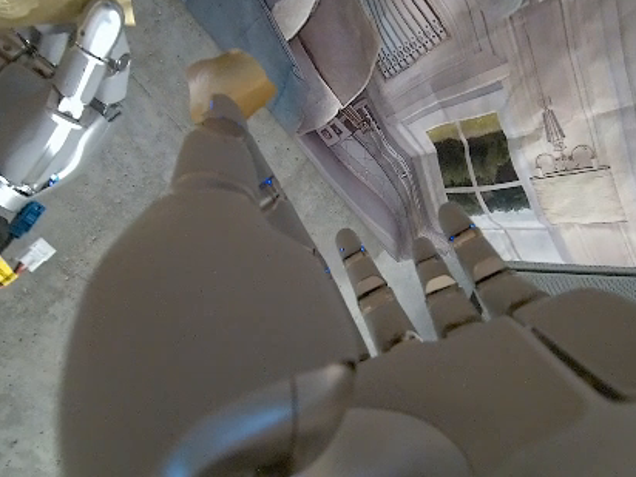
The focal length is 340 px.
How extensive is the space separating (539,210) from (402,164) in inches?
12.25

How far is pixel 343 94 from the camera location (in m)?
0.731

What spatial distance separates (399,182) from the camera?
856mm

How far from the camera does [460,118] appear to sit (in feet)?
1.949

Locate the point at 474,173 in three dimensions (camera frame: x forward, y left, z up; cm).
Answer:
(62.9, -29.6, 11.1)

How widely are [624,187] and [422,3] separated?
1.246ft

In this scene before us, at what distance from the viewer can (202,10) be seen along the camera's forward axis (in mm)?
790

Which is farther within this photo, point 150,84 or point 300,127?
point 300,127

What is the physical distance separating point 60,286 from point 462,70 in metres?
0.797

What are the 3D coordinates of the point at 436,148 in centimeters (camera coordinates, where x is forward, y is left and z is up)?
(68.9, -24.2, 16.6)

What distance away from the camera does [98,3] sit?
214mm

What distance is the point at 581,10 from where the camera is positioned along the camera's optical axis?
1.285ft

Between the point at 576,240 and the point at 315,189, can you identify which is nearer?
the point at 576,240

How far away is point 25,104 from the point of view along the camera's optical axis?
0.261 m

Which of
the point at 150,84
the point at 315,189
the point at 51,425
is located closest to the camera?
the point at 51,425

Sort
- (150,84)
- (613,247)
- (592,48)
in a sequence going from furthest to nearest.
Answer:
(150,84)
(613,247)
(592,48)

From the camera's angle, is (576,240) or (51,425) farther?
(51,425)

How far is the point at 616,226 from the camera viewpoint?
515 mm

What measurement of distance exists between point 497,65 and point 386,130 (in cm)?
27.6

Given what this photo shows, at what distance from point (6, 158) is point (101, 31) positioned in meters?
0.106

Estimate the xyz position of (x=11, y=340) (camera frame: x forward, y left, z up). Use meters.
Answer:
(0.645, 0.538, -0.167)

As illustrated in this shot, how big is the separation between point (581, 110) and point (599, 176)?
101 mm

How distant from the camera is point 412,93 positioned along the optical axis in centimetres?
63.2
